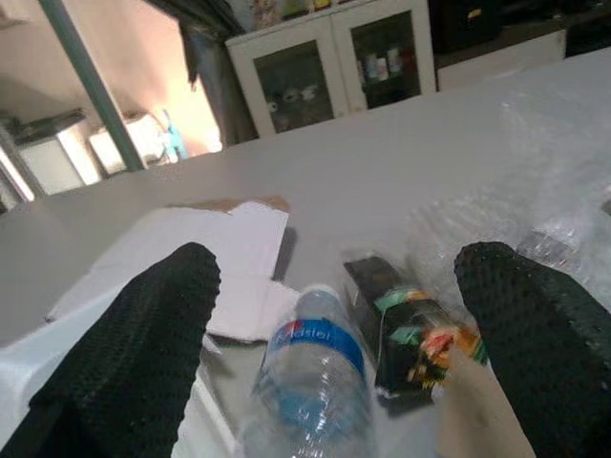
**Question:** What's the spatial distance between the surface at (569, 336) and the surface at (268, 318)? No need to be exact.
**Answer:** 8 inches

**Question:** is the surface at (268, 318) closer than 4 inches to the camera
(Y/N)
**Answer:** N

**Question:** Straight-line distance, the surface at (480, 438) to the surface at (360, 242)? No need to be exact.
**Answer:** 8 inches

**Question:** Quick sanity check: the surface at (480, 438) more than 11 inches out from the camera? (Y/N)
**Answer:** N

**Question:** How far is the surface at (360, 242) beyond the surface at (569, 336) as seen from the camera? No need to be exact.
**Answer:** 10 inches

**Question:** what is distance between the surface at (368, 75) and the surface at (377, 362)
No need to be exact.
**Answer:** 49 inches

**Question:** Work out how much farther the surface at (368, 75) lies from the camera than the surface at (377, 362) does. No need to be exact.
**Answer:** 43 inches

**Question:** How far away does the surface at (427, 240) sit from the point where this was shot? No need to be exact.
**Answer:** 9 inches

